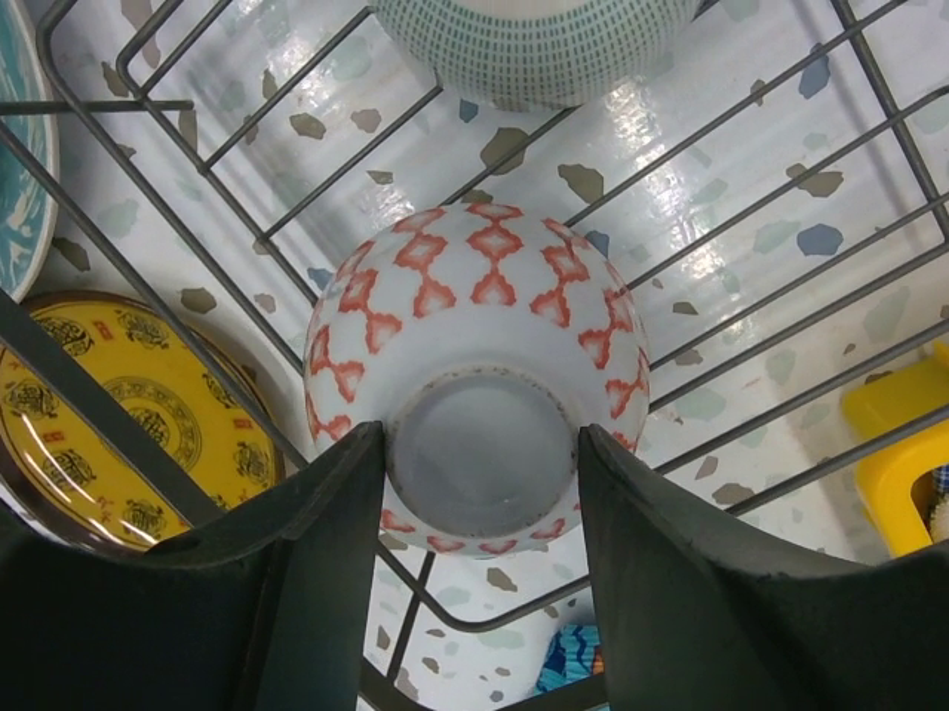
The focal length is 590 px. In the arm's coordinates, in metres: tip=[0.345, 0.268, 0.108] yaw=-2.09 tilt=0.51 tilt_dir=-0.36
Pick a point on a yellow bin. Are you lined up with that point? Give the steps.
Yellow bin: at (894, 480)
Where the gripper would land: (480, 434)
Gap right in the image ≈ 0.126 m
Gap up in the image ≈ -0.028 m
Image right, in the arm's axes = (cos(yaw), sin(yaw)) = (cos(-2.09), sin(-2.09)) = (-0.496, -0.868)
Image up, in the arm's axes = (-sin(yaw), cos(yaw)) = (0.868, -0.496)
Move = gap right * image right + gap up * image up = 0.126 * (-0.496, -0.868) + (-0.028) * (0.868, -0.496) = (-0.087, -0.095) m
Goal = tip + move = (0.345, 0.268) + (-0.087, -0.095) = (0.258, 0.173) m
Length of the move = sqrt((-0.087)^2 + (-0.095)^2) = 0.129 m
Lined up (within 0.02 m)? 0.129 >= 0.02, so no
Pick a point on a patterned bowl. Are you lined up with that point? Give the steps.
Patterned bowl: at (455, 322)
Where the gripper would land: (480, 434)
Gap right in the image ≈ -0.007 m
Gap up in the image ≈ 0.027 m
Image right, in the arm's axes = (cos(yaw), sin(yaw)) = (cos(-2.09), sin(-2.09)) = (-0.496, -0.868)
Image up, in the arm's axes = (-sin(yaw), cos(yaw)) = (0.868, -0.496)
Move = gap right * image right + gap up * image up = -0.007 * (-0.496, -0.868) + 0.027 * (0.868, -0.496) = (0.027, -0.007) m
Goal = tip + move = (0.345, 0.268) + (0.027, -0.007) = (0.372, 0.261) m
Length of the move = sqrt(0.027^2 + (-0.007)^2) = 0.028 m
Lined up (within 0.02 m)? 0.028 >= 0.02, so no
